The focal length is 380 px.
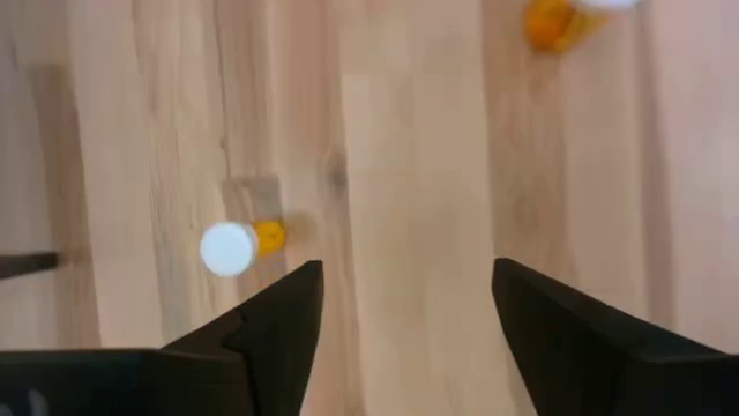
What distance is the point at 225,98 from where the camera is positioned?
9.35 inches

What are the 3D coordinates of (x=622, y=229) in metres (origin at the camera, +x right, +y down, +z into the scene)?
(0.153, 0.011, 0.227)

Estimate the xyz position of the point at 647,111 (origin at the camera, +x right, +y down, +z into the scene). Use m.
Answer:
(0.165, -0.060, 0.223)

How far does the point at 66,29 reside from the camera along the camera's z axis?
0.242 metres

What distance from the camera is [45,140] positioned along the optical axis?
24.6 centimetres

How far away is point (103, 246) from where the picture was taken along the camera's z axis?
24.7cm

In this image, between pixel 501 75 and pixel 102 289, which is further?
pixel 102 289

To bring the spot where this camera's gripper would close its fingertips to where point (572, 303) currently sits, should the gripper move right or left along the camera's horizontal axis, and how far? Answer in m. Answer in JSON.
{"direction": "right", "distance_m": 0.030}

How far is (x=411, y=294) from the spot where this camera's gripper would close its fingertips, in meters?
0.131

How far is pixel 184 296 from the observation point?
0.803 feet

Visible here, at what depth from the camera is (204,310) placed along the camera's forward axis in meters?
0.244

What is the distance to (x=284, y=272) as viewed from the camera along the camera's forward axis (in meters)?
0.241

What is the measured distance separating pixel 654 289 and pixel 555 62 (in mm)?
151

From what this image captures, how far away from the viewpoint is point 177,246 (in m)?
0.244

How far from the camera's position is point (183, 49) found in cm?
23.8

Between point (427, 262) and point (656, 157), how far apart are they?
0.152 metres

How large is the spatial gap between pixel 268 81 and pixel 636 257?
0.253m

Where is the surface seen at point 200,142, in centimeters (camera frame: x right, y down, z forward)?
(-11.1, -4.4, 24.0)

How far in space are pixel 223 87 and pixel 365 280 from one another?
153 millimetres

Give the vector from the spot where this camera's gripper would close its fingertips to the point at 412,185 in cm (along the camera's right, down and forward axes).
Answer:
(1.4, -3.5, 12.4)

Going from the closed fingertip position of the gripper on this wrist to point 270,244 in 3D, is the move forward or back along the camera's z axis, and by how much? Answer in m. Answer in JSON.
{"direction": "forward", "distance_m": 0.109}

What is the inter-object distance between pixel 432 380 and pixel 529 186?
136mm

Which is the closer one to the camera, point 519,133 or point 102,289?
point 519,133

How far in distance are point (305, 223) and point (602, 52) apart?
20.9 cm
